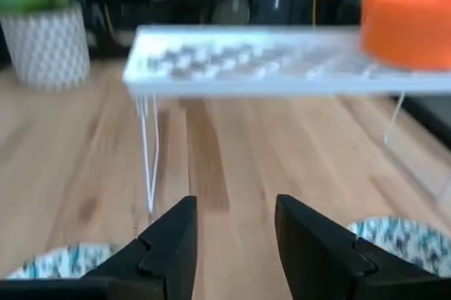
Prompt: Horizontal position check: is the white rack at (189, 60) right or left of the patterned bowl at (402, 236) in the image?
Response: Left

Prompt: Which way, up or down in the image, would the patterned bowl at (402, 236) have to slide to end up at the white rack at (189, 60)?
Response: Up

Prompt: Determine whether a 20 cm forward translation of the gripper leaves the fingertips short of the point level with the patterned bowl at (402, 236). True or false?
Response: False

